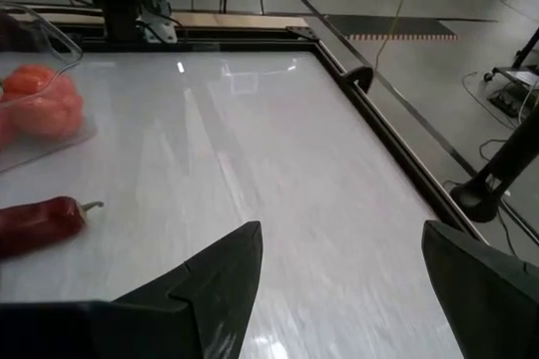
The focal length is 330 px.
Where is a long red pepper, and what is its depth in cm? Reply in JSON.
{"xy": [32, 225], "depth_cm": 29.5}
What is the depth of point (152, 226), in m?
0.353
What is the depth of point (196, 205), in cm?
38.4
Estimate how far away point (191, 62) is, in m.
0.594
